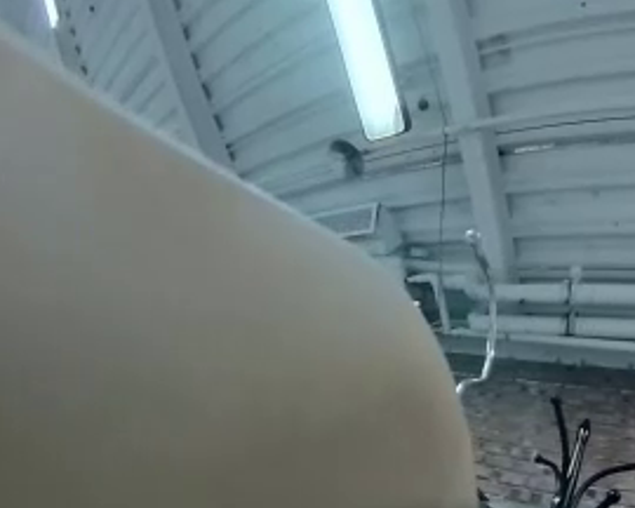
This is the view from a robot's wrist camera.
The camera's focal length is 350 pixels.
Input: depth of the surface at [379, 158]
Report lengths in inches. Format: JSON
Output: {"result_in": 82.6}
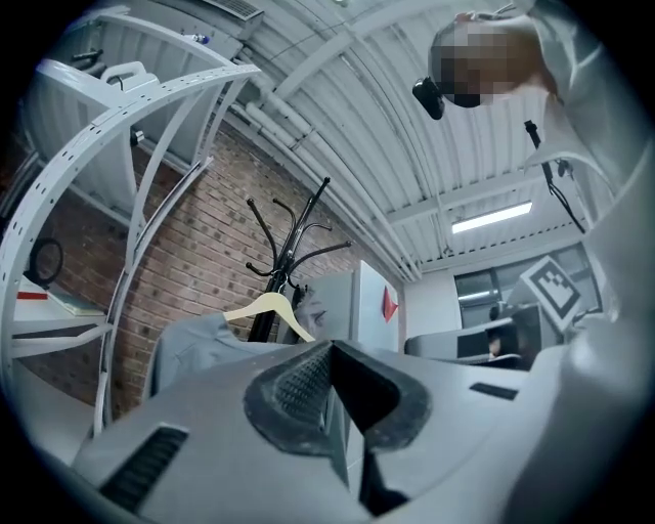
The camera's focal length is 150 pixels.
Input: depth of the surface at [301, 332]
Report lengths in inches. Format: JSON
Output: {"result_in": 15.8}
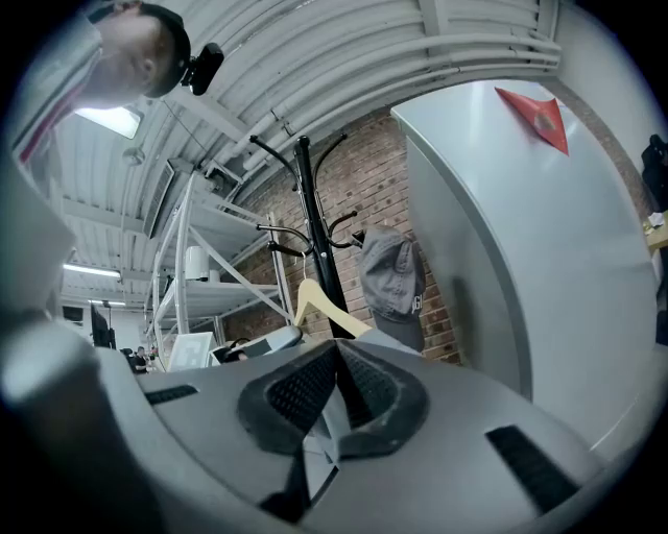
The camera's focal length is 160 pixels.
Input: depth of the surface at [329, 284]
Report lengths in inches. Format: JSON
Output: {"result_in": 14.7}
